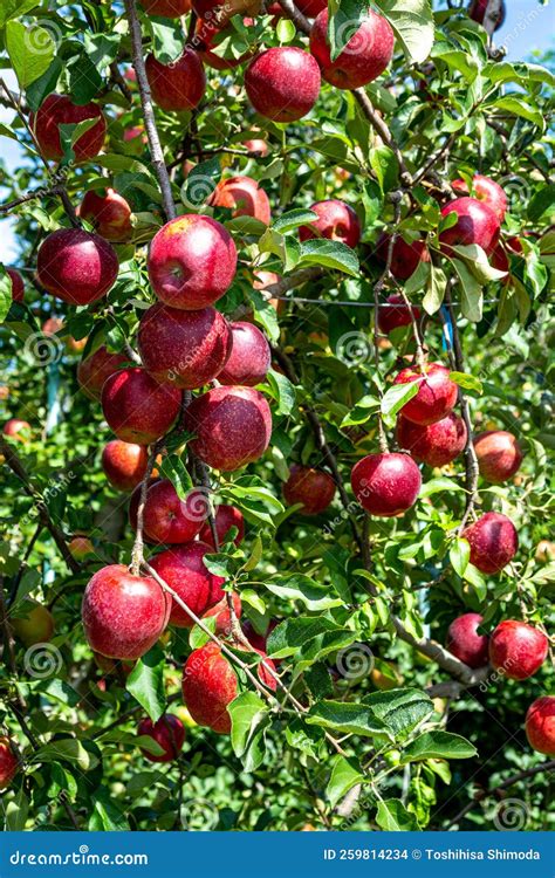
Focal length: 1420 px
Is the red apple at (123, 612)'s width under 0.14 metres?
Yes
What depth would a depth sensor at the camera report for the red apple at (123, 612)?
1.25 metres
